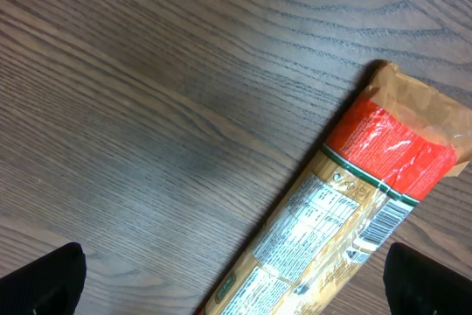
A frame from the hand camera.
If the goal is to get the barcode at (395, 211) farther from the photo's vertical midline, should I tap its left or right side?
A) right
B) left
B
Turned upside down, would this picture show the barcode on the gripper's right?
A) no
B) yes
A
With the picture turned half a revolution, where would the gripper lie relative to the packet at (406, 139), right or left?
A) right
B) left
A
